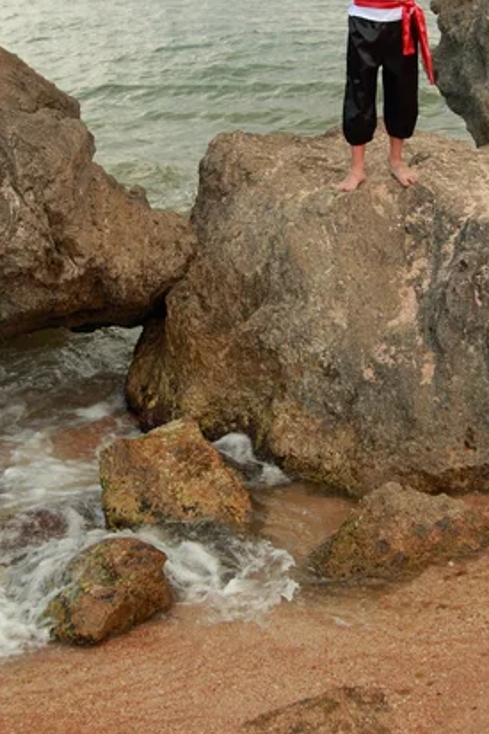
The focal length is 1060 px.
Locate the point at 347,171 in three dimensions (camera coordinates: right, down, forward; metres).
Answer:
(0.66, -1.25, 6.67)

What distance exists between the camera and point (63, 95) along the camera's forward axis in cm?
747

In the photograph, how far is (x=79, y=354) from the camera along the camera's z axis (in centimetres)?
785

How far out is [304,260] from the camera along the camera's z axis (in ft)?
20.2

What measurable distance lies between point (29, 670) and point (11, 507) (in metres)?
1.43

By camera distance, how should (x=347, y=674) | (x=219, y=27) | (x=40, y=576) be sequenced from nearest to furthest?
(x=347, y=674) < (x=40, y=576) < (x=219, y=27)

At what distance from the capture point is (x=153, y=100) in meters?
16.1

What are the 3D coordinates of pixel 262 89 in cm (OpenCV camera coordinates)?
(28, -432, 1625)

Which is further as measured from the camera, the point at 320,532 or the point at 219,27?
the point at 219,27

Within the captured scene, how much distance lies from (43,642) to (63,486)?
4.73ft

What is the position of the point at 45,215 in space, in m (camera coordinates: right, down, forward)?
(-1.09, -0.83, 5.76)

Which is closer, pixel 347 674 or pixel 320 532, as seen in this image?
pixel 347 674

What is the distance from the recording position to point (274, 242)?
6.27 m

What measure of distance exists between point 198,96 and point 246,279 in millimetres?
10653

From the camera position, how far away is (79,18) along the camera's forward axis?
22077 millimetres

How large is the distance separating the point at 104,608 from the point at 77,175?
2.48 m

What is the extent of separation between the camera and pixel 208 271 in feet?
21.3

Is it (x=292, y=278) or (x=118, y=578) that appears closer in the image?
(x=118, y=578)

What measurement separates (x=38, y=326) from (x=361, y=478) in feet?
7.04

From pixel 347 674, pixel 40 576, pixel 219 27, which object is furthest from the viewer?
pixel 219 27

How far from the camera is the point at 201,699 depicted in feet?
14.3

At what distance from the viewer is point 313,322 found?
6.04 metres

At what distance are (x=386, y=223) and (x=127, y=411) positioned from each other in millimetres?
2135
